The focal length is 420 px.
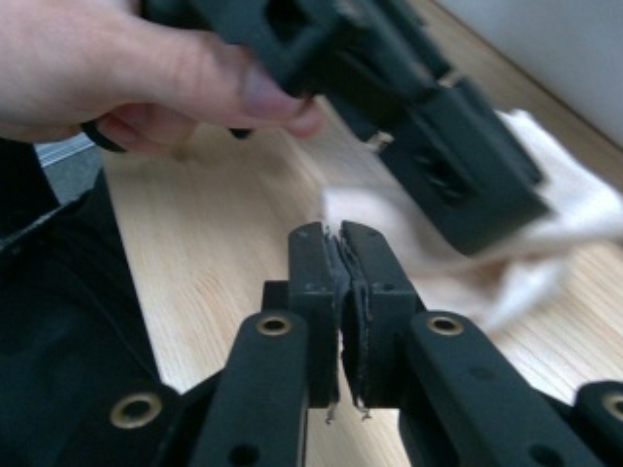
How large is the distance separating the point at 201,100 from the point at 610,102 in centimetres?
14.6

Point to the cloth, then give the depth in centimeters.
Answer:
(585,209), 11.7 centimeters

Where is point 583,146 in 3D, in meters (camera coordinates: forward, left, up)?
(0.170, -0.107, 0.034)

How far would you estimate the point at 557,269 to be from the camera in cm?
13.3

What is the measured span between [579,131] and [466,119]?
4.19 inches

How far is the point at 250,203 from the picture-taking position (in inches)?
7.13

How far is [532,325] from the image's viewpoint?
138mm

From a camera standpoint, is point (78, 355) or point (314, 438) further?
point (78, 355)

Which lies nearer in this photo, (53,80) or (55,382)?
(53,80)

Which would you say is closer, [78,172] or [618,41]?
[618,41]

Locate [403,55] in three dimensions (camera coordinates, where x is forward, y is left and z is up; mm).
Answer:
(94, -20, 39)

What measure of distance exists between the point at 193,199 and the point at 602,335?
15.9 centimetres

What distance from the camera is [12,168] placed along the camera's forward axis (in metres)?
0.358

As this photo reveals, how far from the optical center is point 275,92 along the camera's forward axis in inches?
3.99

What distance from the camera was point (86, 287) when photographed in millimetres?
263

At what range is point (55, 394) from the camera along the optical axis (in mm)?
207

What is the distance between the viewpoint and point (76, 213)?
30.6 centimetres

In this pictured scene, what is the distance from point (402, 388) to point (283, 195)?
0.391 feet
